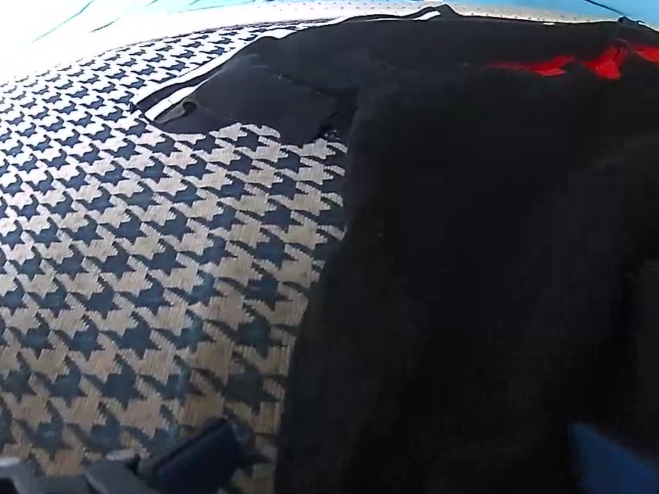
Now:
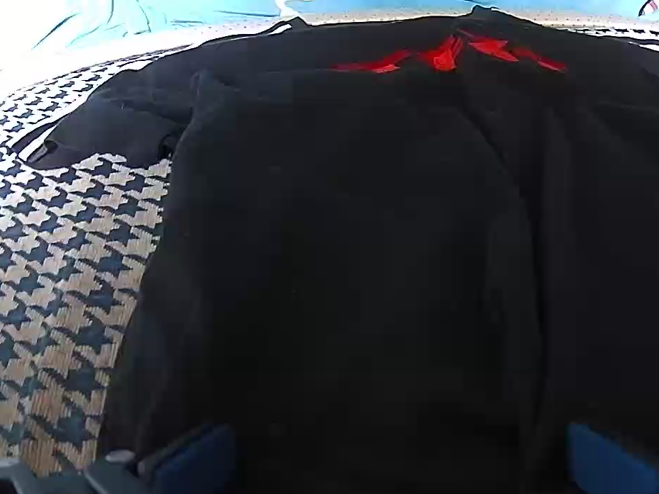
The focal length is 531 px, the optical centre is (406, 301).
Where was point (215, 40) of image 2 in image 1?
[359, 17]
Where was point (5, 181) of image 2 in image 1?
[127, 141]
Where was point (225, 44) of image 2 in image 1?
[376, 23]
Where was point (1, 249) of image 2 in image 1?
[127, 216]
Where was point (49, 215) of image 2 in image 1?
[185, 184]
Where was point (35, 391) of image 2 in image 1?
[187, 396]
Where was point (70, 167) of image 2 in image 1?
[207, 134]
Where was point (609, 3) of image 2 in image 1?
out of view
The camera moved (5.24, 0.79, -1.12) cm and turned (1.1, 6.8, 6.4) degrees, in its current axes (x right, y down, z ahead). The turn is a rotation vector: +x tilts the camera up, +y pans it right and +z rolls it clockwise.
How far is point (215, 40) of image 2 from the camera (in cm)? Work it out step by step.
Same point in image 1: (359, 17)
Lens distortion: too large to triangulate
Depth ≈ 37.5 cm
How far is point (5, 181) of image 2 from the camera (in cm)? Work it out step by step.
Same point in image 1: (127, 141)
Lens distortion: too large to triangulate
Depth ≈ 25.7 cm
